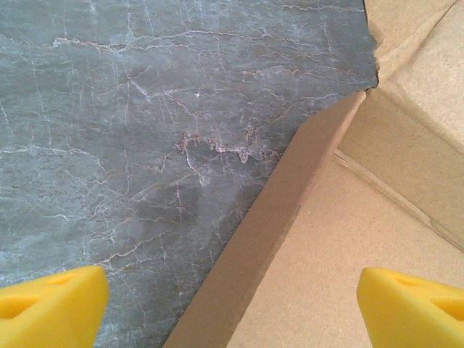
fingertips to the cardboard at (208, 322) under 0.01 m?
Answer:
no
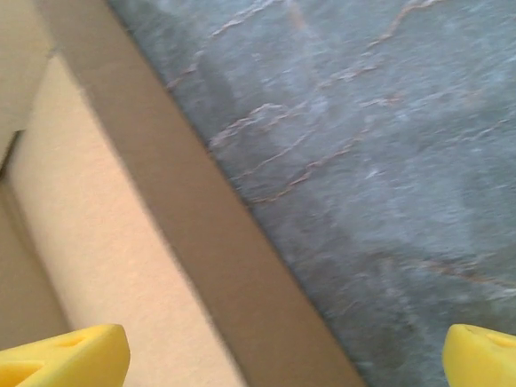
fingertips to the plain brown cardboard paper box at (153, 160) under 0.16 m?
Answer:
yes
